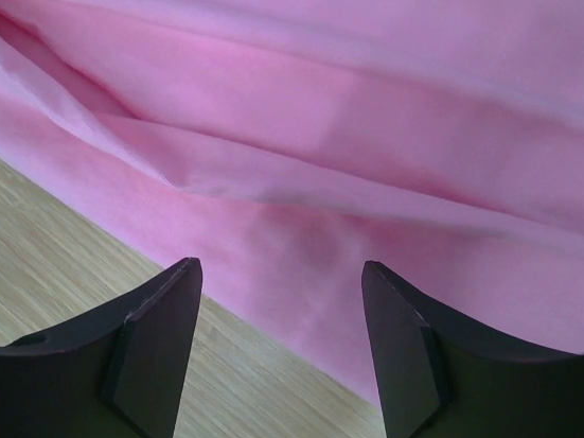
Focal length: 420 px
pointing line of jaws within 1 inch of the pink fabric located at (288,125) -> Yes
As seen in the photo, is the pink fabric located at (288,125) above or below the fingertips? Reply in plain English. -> The pink fabric located at (288,125) appears above the fingertips in the photo.
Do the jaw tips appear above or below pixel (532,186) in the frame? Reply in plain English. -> In the frame, the jaw tips are below pixel (532,186).
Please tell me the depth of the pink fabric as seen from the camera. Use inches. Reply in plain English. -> Close to 7.3 inches.
